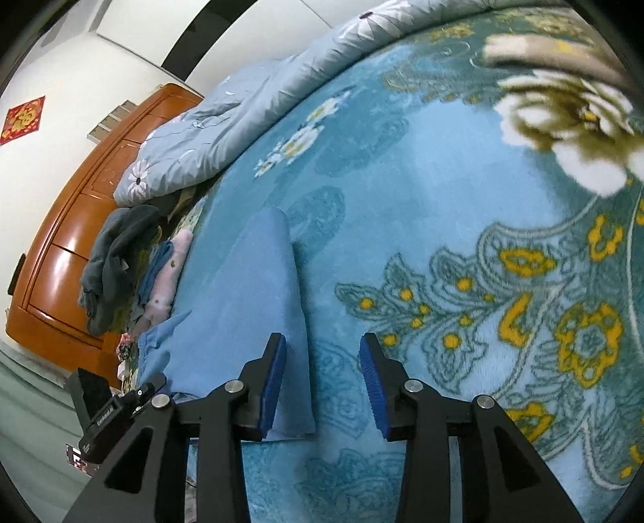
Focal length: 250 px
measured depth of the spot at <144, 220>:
39.8 cm
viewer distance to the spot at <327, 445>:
11.6 cm
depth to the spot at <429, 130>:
16.2 cm
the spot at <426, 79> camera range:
19.6 cm
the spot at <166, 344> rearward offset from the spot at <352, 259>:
16.4 cm
